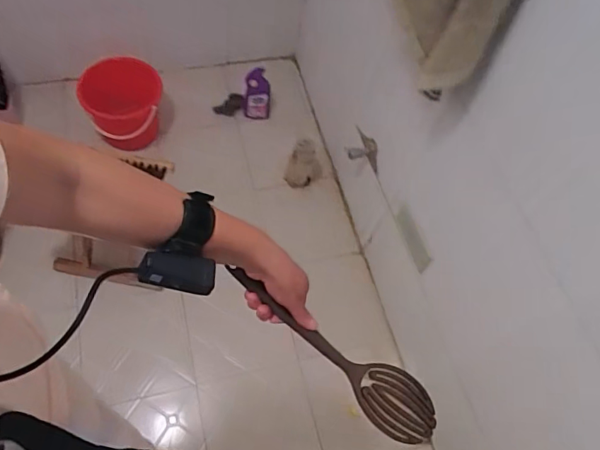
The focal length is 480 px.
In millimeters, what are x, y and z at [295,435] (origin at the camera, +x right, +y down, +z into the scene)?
(-13, 555, 1276)

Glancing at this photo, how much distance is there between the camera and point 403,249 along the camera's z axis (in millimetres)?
1399

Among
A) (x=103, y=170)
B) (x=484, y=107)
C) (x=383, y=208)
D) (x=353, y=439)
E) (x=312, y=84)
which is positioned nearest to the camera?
(x=103, y=170)

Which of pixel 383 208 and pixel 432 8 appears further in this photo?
pixel 383 208

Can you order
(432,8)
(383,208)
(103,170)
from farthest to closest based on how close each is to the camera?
(383,208)
(432,8)
(103,170)

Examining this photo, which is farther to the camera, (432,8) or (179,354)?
(179,354)

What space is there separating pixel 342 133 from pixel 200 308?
0.78 m

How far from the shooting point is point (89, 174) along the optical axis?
405 millimetres

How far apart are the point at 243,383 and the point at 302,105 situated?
96.7 cm

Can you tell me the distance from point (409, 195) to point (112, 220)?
1.02 metres

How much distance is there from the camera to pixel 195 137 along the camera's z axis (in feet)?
5.39

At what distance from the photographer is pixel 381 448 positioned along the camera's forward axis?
126.8 cm

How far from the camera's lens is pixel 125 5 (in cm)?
154.0

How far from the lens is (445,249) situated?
1254 mm

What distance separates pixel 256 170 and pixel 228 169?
105 millimetres

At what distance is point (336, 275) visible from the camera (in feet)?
5.17

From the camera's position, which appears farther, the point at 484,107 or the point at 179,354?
the point at 179,354

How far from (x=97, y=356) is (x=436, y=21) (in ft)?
3.85

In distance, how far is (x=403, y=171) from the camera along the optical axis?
52.98 inches

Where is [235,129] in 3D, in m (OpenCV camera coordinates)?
(-0.215, -0.318, 1.612)

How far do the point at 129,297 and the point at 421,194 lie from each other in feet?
2.81

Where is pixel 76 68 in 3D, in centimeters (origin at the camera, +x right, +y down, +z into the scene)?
(-73.6, -51.5, 156.5)

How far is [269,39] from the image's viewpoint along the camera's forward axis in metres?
1.59
